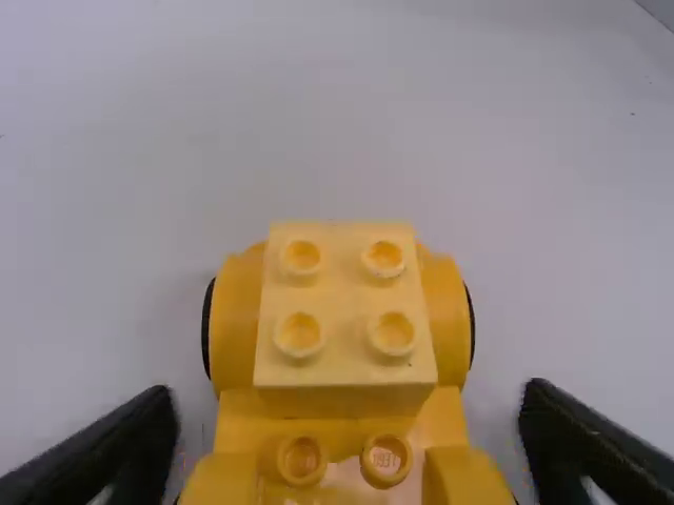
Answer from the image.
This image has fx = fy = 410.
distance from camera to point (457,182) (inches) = 6.4
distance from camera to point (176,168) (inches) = 6.2
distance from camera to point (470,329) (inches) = 3.5
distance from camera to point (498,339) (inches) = 4.8
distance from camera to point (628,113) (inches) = 8.0
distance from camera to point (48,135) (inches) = 6.5
